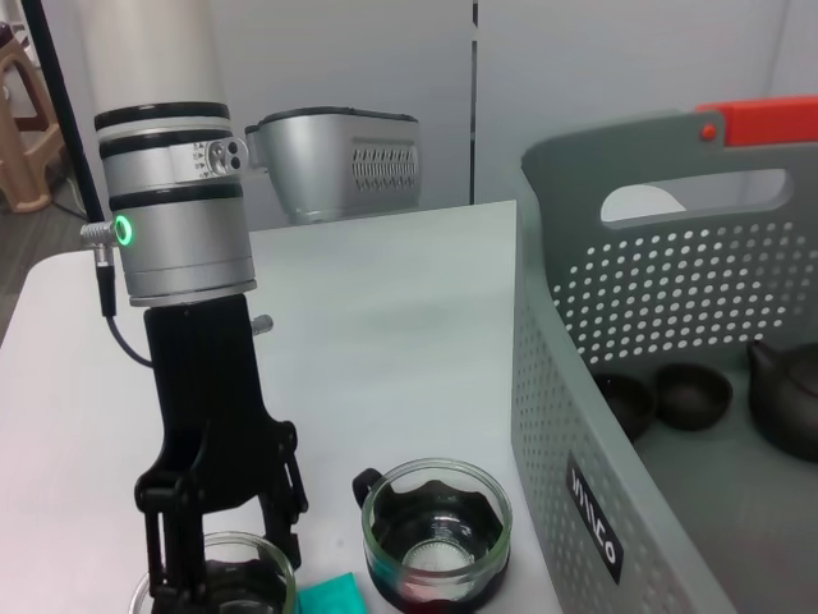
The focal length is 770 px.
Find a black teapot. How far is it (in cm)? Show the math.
Location: (782, 376)
Edges: (782, 352), (782, 449)
Span in the image = 449 - 352 = 97 px
True span ≈ 5.9 cm
Depth = focal length · true span / span in the image = 770 · 5.9 / 97 = 46.8 cm
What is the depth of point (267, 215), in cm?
81.5
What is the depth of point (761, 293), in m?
0.50
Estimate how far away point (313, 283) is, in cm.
64.6
